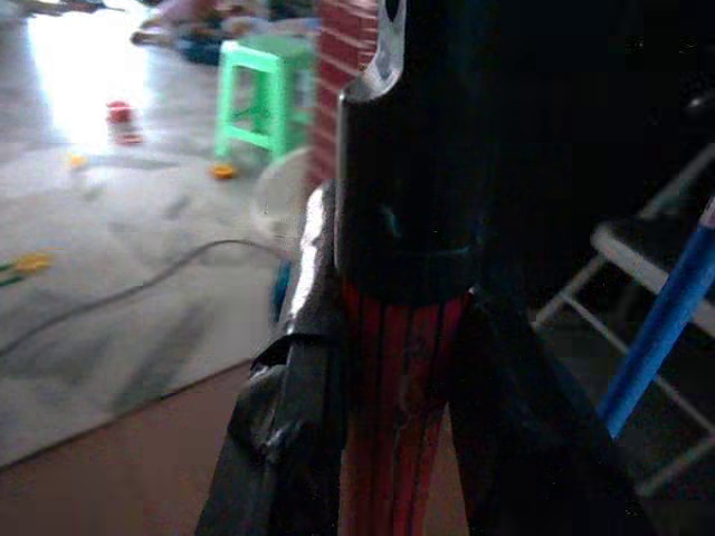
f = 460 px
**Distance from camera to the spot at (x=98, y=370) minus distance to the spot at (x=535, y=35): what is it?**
887 mm

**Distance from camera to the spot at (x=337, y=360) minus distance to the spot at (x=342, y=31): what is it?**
-798 mm

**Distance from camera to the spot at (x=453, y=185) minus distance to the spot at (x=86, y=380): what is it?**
-881 mm

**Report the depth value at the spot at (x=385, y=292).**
71 mm

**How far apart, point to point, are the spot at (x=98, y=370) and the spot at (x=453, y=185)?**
1090 mm

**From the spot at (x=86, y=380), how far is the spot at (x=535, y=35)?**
1092 mm

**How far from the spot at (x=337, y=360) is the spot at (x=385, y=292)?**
15 mm

